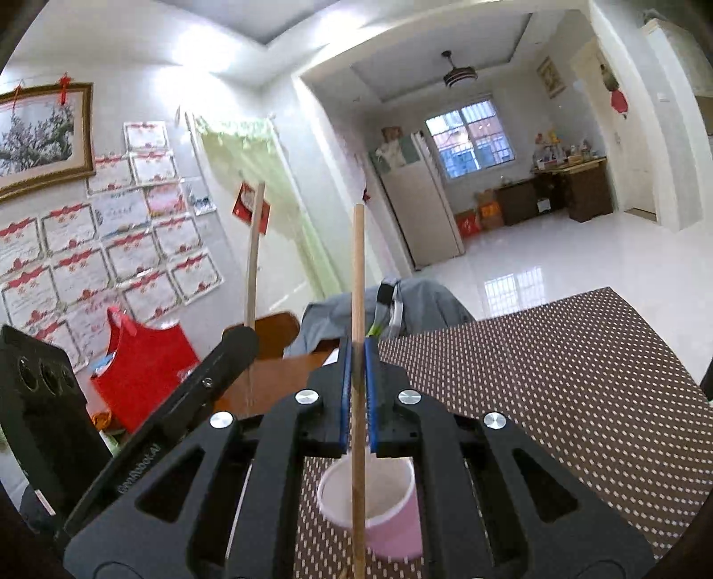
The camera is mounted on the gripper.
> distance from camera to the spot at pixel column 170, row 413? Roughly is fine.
3 in.
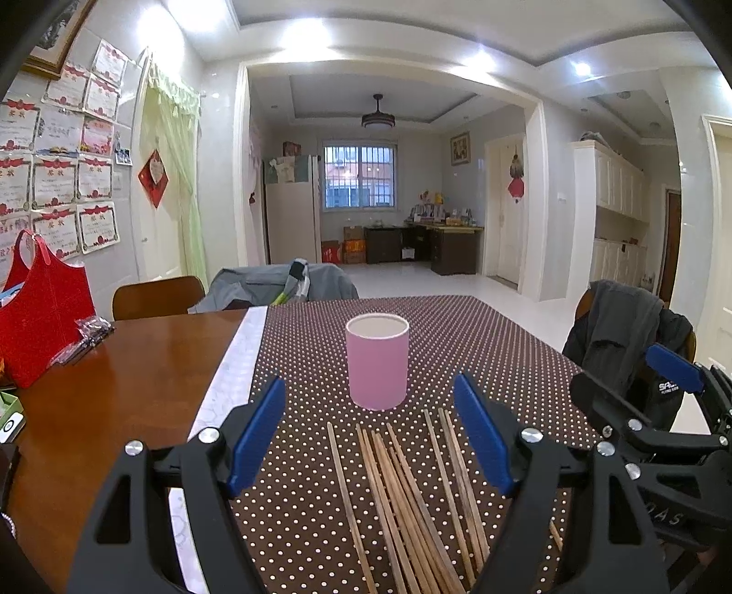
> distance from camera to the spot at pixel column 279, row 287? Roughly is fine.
33 in.
